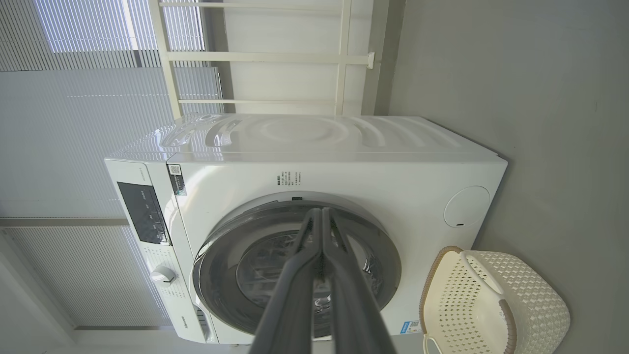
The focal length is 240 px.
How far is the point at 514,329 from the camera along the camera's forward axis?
309mm

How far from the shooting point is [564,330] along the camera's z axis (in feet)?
1.118

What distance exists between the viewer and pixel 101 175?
129.9 centimetres

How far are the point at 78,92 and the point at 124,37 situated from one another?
369mm

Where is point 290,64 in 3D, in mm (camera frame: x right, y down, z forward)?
(-98, -492, 1065)

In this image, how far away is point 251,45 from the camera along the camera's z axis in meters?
1.015

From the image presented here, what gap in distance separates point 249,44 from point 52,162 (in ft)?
4.140

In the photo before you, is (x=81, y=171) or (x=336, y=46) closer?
(x=336, y=46)

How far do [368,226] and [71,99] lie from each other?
1521 mm

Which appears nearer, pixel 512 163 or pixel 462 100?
pixel 512 163

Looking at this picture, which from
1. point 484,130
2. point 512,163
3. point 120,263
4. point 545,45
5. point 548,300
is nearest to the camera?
point 548,300

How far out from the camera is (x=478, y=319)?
53.3 centimetres

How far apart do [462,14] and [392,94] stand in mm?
494

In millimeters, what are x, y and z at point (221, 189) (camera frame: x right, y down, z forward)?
(-163, 25, 435)

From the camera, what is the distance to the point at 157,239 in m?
0.476

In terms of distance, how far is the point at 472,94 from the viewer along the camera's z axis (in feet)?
1.940

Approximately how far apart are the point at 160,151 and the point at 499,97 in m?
0.697

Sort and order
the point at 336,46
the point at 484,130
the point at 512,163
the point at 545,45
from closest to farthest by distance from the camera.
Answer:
1. the point at 545,45
2. the point at 512,163
3. the point at 484,130
4. the point at 336,46

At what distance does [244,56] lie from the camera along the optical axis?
1001mm

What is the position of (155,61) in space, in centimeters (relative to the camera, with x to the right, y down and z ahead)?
(-72.1, -52.5, 109.0)

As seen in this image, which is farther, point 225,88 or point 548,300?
point 225,88

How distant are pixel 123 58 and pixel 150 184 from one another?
103.5 cm

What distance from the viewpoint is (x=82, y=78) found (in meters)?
1.095
